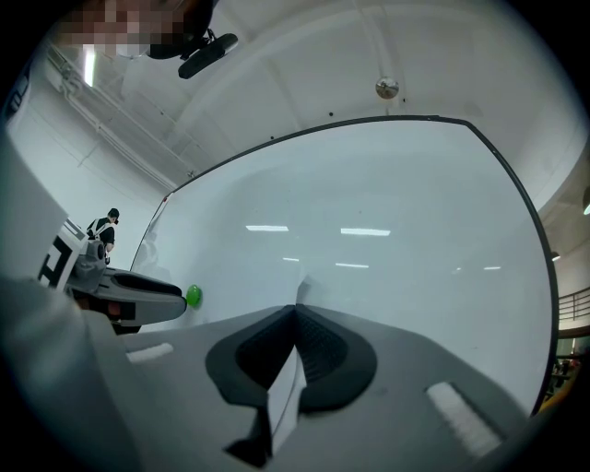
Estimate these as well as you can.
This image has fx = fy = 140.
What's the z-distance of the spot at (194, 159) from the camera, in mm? 2597 millimeters.
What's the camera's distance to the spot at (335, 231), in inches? 4.9 inches.
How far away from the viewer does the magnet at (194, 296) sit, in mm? 154 millimeters.
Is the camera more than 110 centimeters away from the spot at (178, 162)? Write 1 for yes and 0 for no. 1
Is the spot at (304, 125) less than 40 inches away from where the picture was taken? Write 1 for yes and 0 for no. 0
